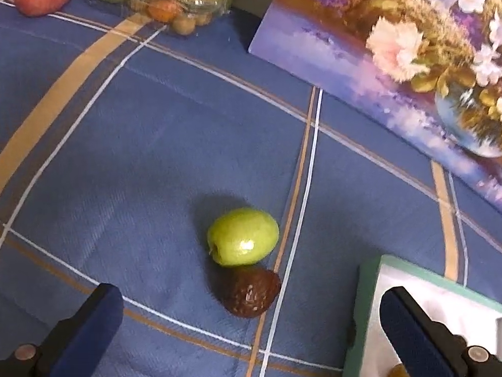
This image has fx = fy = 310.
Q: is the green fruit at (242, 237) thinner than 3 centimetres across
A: Nope
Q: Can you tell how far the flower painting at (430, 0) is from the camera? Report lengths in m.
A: 0.246
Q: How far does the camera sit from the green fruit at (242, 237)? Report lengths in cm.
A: 19.6
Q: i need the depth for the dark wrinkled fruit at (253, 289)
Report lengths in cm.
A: 18.8
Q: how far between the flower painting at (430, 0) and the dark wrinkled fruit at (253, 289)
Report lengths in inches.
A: 13.3
